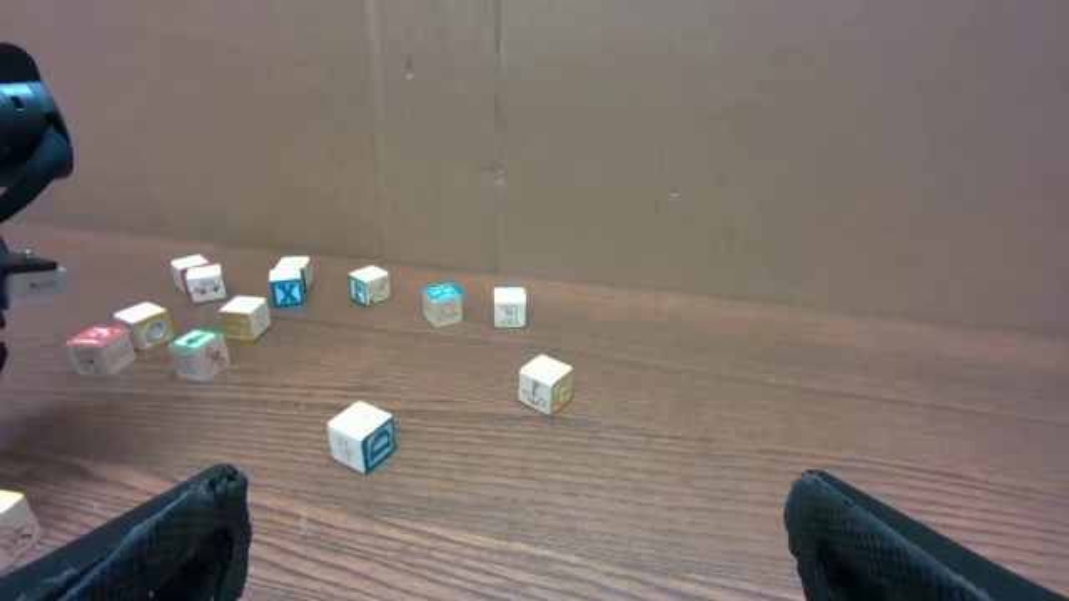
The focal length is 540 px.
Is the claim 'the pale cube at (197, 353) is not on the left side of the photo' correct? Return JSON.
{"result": "no"}
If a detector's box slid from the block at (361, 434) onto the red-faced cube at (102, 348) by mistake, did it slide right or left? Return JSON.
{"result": "left"}
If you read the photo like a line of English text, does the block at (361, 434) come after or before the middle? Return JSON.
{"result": "before"}
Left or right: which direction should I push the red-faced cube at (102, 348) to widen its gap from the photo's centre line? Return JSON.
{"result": "left"}
